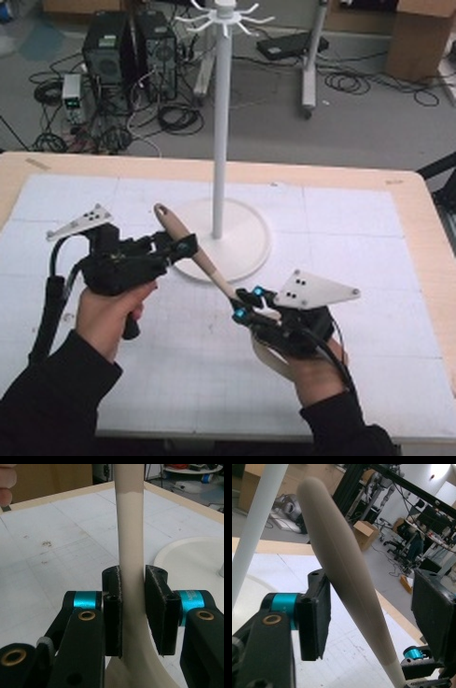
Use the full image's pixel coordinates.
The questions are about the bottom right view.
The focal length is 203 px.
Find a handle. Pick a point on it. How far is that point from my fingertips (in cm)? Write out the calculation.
Where the fingertips would meet: at (369, 589), depth ≈ 11.4 cm
Handle: at (341, 562), depth ≈ 8.4 cm
Ahead = object depth - fingertip depth = 8.4 - 11.4 = -3.0 cm
Right of the fingertips ≈ -1.4 cm
Down from the fingertips ≈ -1.3 cm
Total distance = sqrt(ahead^2 + right^2 + down^2) = sqrt((-3.0)^2 + (-1.4)^2 + (-1.3)^2) = 3.6 cm
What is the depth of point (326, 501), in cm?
8.3
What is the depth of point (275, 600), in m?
0.078
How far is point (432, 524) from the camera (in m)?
3.632
